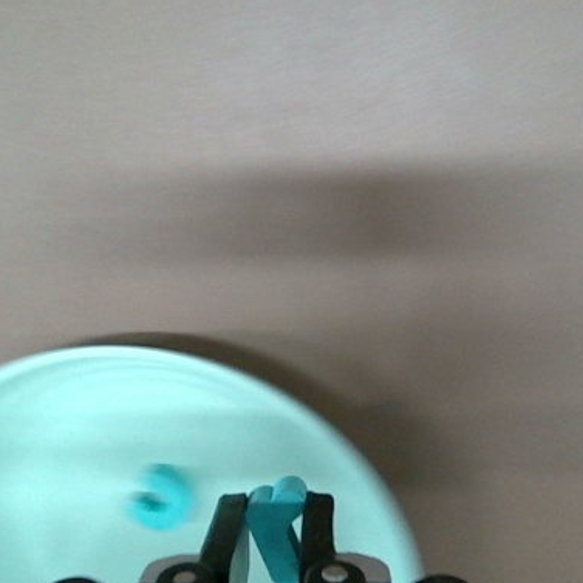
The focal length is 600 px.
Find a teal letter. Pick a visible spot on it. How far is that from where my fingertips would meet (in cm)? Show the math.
Where the fingertips would meet: pixel (273, 528), depth ~ 16.4 cm
Teal letter: pixel (277, 523), depth ~ 14.7 cm
Forward = object depth - fingertip depth = 14.7 - 16.4 = -1.7 cm
Right of the fingertips ~ 0.2 cm
Down from the fingertips ~ -0.8 cm
Total distance = sqrt(forward**2 + right**2 + down**2) = sqrt((-1.7)**2 + 0.2**2 + (-0.8)**2) = 1.9 cm
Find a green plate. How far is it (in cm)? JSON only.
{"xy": [13, 450], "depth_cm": 22.5}
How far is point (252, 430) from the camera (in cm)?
21.4
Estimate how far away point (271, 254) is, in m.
0.205
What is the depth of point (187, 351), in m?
0.216
